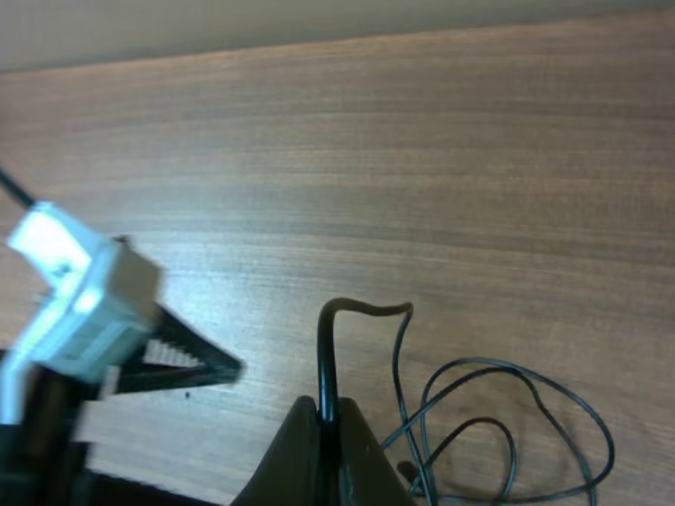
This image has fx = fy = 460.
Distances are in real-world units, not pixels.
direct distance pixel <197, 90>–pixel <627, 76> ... 44.2 cm.
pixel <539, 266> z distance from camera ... 36.7 cm.
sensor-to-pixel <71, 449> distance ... 19.9 cm.
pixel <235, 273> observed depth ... 44.1 cm.
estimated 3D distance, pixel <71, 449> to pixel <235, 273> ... 25.2 cm.
